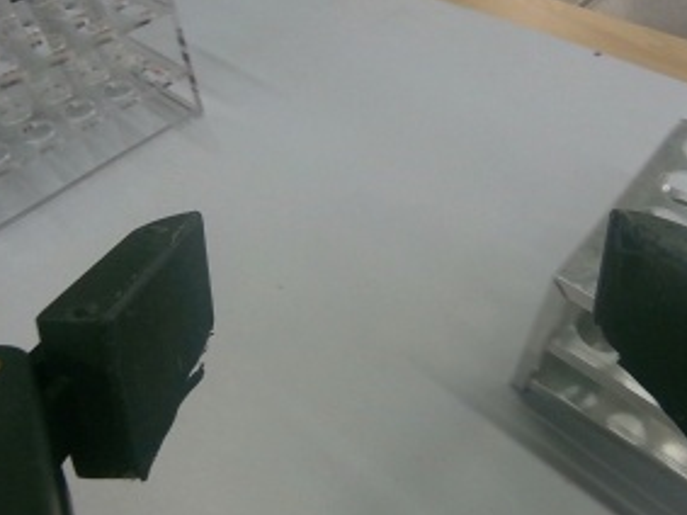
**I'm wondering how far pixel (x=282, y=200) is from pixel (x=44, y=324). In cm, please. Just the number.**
22

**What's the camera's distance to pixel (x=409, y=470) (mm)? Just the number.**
192

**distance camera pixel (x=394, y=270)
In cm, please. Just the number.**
25

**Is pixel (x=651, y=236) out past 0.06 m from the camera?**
Yes

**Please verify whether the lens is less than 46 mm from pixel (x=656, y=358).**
No

